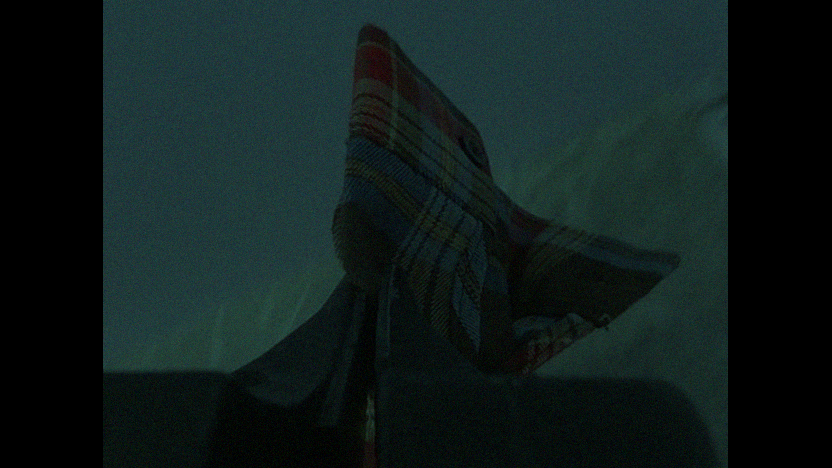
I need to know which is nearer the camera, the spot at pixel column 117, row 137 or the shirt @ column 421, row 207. shirt @ column 421, row 207
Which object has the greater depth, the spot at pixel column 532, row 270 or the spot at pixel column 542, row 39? spot at pixel column 542, row 39
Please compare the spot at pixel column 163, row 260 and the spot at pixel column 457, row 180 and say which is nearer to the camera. spot at pixel column 457, row 180
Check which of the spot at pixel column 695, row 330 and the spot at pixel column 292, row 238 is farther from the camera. spot at pixel column 292, row 238
